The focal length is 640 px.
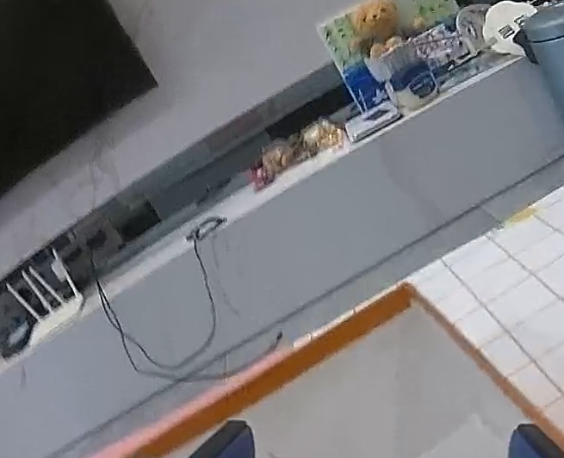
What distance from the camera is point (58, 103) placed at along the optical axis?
5.317 ft

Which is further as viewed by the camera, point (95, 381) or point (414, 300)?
point (95, 381)

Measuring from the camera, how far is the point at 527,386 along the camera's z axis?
391 mm

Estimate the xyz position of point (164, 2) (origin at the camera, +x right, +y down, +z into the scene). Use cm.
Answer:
(-32.6, -60.5, 164.8)

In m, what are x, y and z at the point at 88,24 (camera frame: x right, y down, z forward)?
(-0.509, -0.526, 1.566)

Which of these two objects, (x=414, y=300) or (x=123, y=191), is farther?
(x=123, y=191)

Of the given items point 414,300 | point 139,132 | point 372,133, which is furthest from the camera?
point 139,132

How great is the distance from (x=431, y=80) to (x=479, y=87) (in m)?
0.121

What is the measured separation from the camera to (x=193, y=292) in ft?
5.296

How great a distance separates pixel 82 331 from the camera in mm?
1625

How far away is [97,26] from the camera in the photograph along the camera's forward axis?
1571 mm

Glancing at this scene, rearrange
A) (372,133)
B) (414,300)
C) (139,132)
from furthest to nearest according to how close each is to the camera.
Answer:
(139,132), (372,133), (414,300)

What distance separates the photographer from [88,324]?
1.621 metres

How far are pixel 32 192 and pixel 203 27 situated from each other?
0.664 meters

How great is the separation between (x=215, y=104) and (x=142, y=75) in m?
0.229

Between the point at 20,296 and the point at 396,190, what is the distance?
1.136 m

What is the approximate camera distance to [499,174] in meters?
1.575

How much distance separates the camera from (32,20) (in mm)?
1550

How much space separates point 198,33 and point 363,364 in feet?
4.852

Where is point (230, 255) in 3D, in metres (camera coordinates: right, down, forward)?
(-0.128, 0.063, 1.596)

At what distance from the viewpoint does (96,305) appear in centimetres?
163.6

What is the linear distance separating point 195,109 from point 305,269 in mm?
538
